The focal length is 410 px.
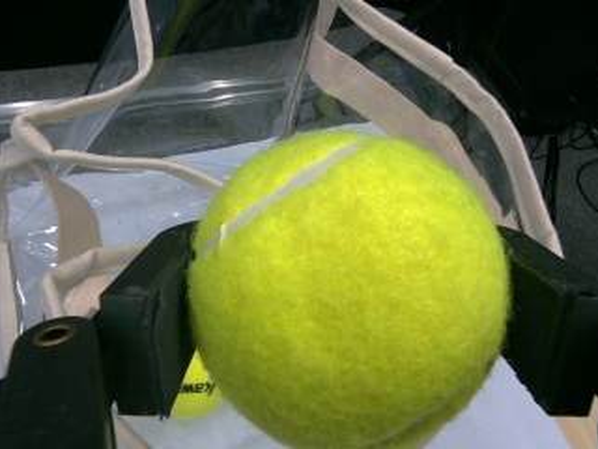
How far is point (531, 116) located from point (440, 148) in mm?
1427

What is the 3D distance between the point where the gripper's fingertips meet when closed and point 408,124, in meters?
0.149

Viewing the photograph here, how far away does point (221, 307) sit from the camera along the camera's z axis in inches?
2.91

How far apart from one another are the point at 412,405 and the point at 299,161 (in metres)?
0.046

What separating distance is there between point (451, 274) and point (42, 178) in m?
0.190

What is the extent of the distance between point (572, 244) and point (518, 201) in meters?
1.324

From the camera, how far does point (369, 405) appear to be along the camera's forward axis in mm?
67

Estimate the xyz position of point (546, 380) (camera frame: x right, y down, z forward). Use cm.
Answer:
(4.5, 2.8, 7.3)

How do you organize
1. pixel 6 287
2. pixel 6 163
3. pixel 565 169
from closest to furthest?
pixel 6 163 < pixel 6 287 < pixel 565 169

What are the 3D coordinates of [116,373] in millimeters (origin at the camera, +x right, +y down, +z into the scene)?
(-32, 26, 71)

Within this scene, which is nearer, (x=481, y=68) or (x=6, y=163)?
(x=6, y=163)

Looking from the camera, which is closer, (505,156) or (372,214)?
(372,214)

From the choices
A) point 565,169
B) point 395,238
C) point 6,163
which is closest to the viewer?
point 395,238

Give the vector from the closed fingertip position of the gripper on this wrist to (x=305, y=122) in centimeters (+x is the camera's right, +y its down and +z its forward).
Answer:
(-0.5, -8.1, 18.8)

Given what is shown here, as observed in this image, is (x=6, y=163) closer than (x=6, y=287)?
Yes

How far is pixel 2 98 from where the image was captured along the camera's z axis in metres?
1.148

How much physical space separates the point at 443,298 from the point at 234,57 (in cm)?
23.9

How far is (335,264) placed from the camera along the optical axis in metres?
0.067

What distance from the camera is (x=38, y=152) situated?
0.506 feet

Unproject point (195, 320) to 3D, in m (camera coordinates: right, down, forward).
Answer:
(-0.020, 0.019, 0.081)

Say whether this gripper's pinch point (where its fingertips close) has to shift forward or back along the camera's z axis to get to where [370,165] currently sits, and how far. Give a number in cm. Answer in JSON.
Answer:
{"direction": "back", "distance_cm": 3.9}

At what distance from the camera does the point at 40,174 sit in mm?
188

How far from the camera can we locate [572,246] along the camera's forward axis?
1246mm

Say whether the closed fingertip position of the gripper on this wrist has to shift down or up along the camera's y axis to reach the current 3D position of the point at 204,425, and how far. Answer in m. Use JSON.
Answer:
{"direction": "down", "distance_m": 0.134}

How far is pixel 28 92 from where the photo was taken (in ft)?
3.839

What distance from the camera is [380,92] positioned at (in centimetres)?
23.1

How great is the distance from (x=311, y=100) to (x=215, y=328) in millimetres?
229
